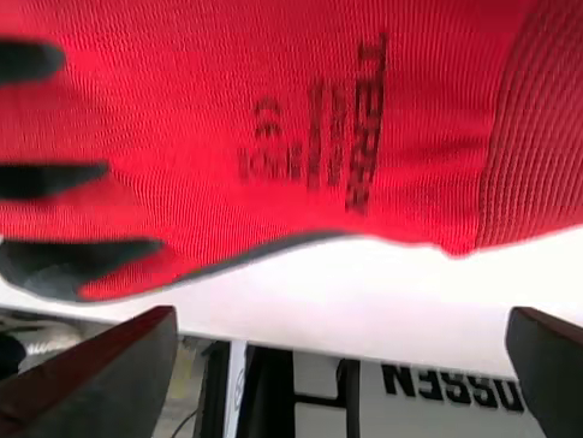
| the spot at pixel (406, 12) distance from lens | 89 mm |
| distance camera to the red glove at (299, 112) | 102 mm |
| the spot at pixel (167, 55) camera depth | 93 mm |
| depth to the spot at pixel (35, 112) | 100 mm |
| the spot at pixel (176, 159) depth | 110 mm |
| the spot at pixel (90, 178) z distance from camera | 113 mm |
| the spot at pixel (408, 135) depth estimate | 102 mm |
